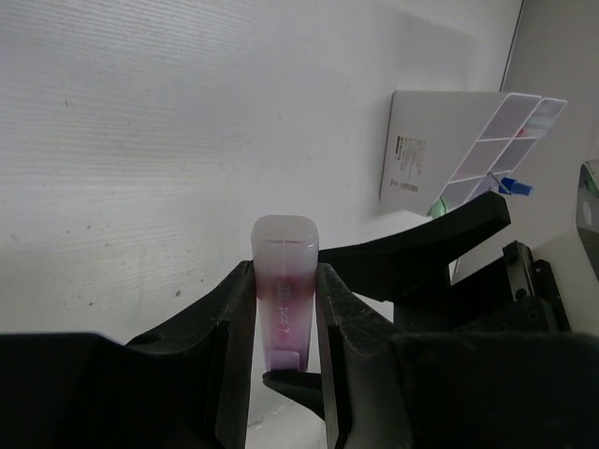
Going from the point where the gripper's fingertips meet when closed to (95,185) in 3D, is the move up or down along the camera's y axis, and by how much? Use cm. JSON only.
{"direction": "up", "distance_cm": 4.8}

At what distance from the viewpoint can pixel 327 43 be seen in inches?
13.93

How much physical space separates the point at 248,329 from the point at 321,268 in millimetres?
35

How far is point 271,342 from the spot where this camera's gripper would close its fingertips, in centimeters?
4.1

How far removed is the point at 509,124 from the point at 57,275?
18.90 inches

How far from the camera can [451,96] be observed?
1.283ft

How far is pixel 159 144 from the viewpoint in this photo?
0.279 meters

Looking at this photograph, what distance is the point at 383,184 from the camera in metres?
0.482

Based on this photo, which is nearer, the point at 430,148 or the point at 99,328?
the point at 99,328

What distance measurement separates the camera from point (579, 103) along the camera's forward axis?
24.03 inches

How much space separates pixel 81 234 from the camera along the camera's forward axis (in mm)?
262

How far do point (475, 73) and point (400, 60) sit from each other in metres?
0.201

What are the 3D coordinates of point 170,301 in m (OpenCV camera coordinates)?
(-0.118, 0.064, 0.326)

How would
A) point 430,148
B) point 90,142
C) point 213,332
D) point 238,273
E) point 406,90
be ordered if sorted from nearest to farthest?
1. point 213,332
2. point 238,273
3. point 90,142
4. point 430,148
5. point 406,90

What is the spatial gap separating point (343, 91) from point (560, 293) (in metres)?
0.296

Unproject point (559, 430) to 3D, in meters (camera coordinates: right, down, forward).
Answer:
(0.021, 0.016, 0.029)

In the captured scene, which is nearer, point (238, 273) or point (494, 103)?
point (238, 273)

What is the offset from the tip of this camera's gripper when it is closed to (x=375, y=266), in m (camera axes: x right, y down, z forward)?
(0.049, 0.005, 0.064)

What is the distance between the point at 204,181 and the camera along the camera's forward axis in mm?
313

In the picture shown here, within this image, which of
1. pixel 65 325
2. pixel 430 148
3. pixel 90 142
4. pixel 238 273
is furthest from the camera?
pixel 430 148

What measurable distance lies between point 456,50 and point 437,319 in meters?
0.449

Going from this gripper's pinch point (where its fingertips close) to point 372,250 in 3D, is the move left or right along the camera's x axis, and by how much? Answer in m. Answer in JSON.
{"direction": "right", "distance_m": 0.046}

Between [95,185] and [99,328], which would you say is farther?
[99,328]

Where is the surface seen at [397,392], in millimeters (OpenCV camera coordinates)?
(10, 16, 37)

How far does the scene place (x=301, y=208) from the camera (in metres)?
0.400

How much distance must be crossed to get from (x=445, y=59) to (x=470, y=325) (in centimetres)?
43.5

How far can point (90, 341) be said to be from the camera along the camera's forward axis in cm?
3.6
